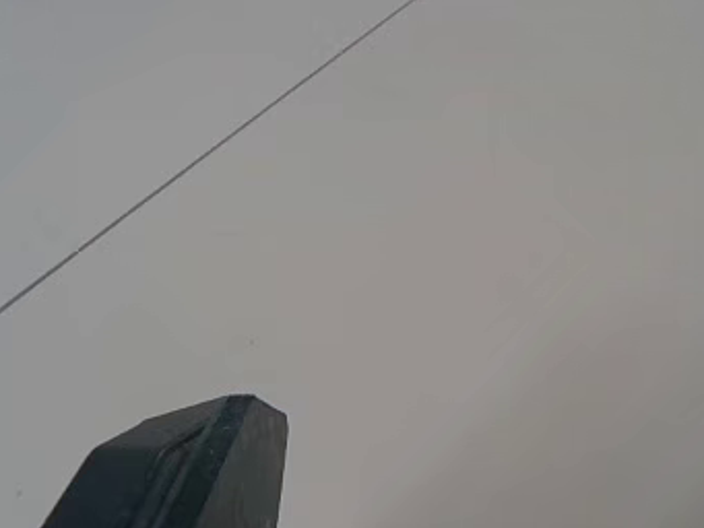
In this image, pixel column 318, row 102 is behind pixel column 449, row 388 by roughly 8.9 cm.
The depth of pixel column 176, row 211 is 24.8 cm.
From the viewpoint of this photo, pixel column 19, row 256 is 25.5 cm away.
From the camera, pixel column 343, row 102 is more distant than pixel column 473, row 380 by 8.6 cm.
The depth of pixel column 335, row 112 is 25.7 cm.
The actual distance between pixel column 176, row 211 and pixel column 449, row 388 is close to 11.0 cm.
